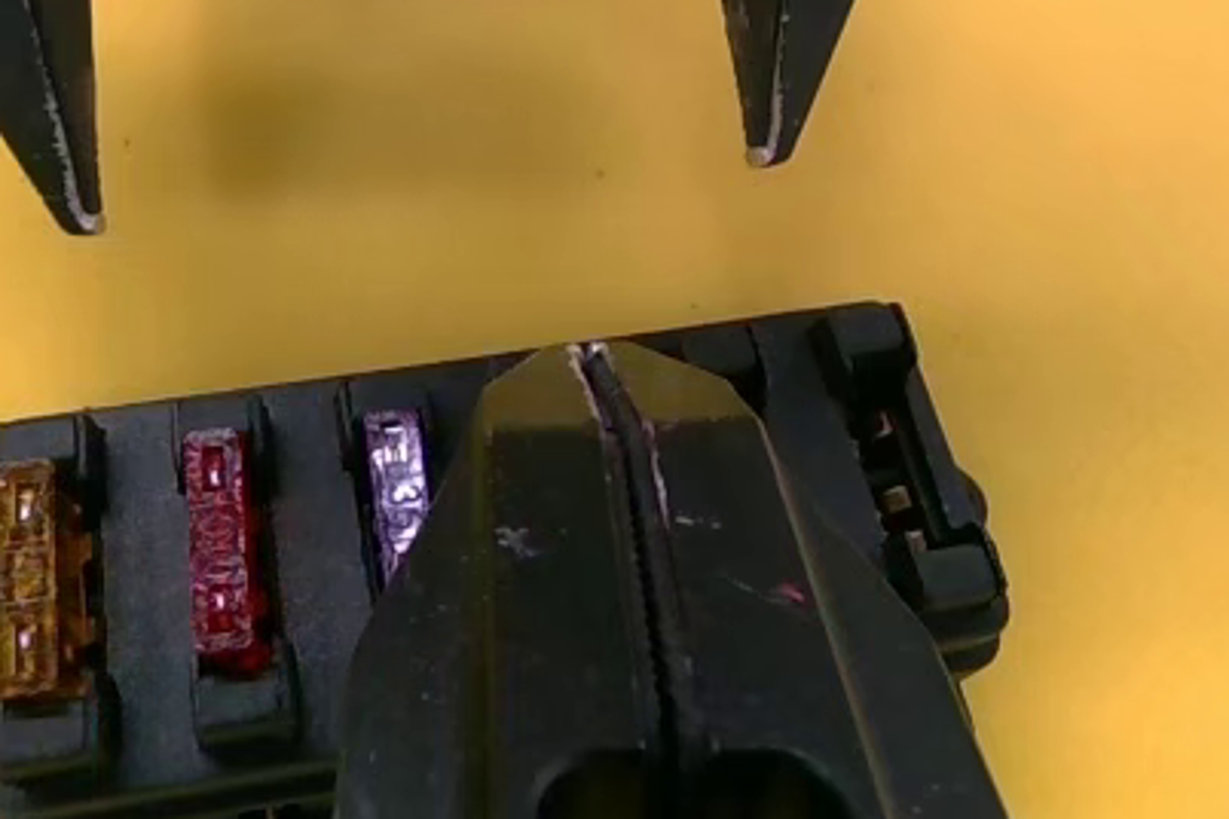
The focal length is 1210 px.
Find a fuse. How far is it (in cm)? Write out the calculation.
Pixel: (227, 576)
Endpoints: (220, 429), (235, 676)
Apparent size = √((235 − 220)² + (676 − 429)²) = 247 px
True size ≈ 2.1 cm
Distance = focal length × true size / apparent size = 1210 × 2.1 / 247 = 10.3 cm
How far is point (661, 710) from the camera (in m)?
0.06
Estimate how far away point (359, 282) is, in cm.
13.9
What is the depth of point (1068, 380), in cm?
14.0
